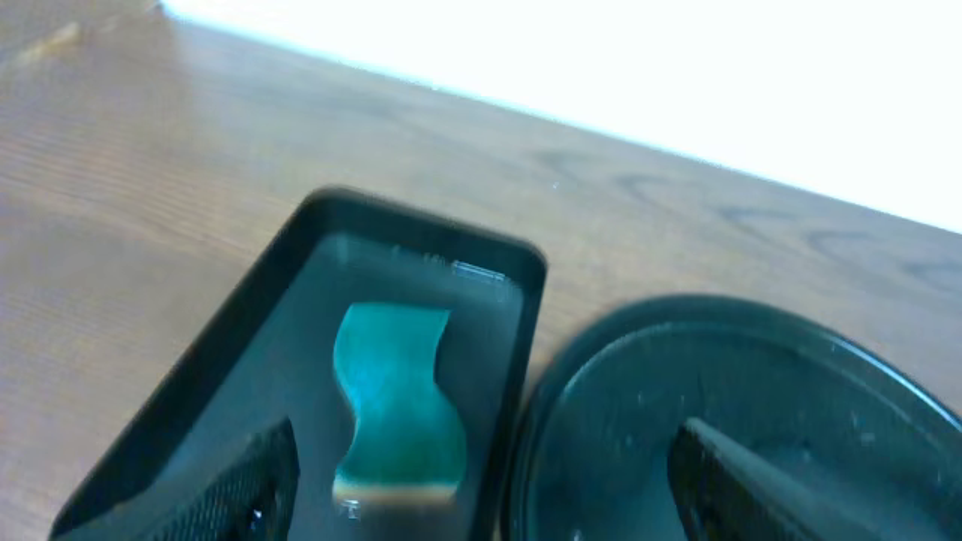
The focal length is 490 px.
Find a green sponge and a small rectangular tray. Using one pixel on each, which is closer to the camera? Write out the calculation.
Green sponge: at (402, 466), depth ≈ 25.6 cm
Small rectangular tray: at (358, 250), depth ≈ 38.9 cm
Comparison: 25.6 < 38.9
Answer: green sponge
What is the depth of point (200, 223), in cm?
38.3
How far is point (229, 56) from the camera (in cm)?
54.8
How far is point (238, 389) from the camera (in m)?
0.298
